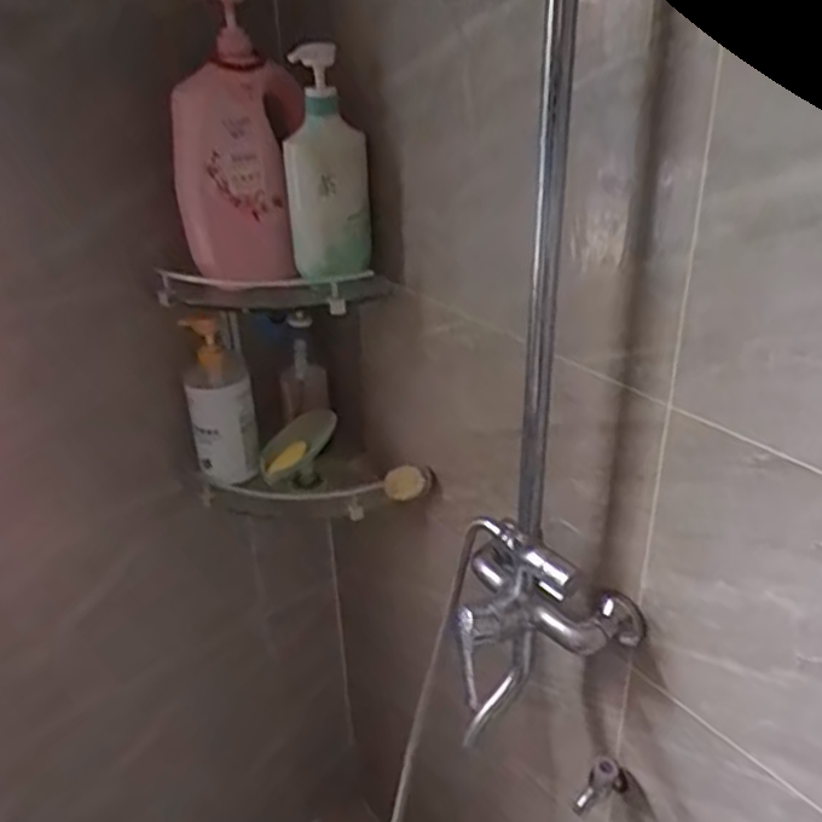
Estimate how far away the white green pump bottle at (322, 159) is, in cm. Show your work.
Edge pixels: (316, 41), (335, 276)
Actual span ~ 25.2 cm
Span in pixels = sqrt((335 - 316)**2 + (276 - 41)**2) = 236 px
Focal length ~ 780 px
Depth = focal length * actual span / span in pixels = 780 * 25.2 / 236 = 83.3 cm
